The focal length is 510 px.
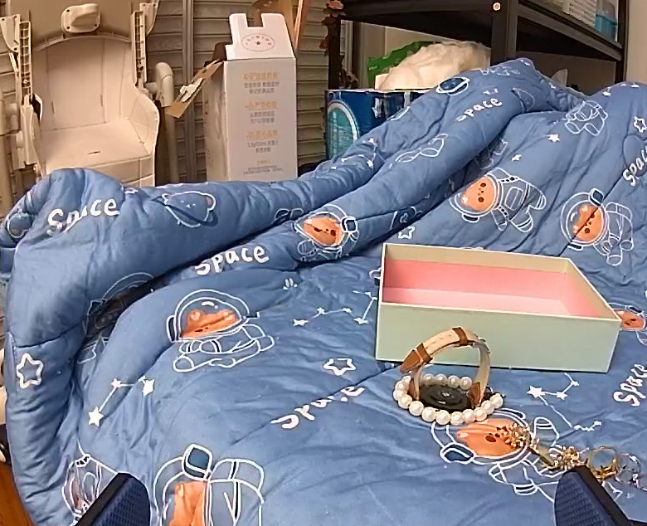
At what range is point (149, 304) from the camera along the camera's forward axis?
409 millimetres

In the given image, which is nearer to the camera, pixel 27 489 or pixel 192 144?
pixel 27 489

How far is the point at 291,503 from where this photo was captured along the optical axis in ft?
0.79

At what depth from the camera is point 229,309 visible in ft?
1.41

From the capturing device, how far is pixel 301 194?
0.58m

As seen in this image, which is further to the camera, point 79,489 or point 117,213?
point 117,213

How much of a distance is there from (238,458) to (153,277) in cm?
23.0

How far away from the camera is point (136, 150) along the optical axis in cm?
130.6

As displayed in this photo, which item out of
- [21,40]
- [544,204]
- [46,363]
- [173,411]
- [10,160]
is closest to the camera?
[173,411]

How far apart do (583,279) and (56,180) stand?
50.0 cm

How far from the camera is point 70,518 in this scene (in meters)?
0.34

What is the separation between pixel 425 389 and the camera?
13.46 inches

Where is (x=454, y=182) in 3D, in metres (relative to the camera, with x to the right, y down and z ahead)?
(0.175, -0.110, 0.664)

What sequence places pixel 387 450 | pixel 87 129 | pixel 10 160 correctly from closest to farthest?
pixel 387 450, pixel 10 160, pixel 87 129

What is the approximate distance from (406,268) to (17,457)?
40.8cm

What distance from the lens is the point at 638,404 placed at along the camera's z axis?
1.049ft

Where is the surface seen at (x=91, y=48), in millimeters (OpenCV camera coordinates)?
(-669, -636, 1275)

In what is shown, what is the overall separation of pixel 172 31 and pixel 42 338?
1.41 m

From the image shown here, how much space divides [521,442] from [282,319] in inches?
8.72

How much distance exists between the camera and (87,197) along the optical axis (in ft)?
1.41

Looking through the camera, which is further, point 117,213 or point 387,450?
point 117,213

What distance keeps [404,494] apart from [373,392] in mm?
104

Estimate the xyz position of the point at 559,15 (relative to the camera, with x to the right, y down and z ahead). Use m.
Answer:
(0.511, -0.573, 0.957)
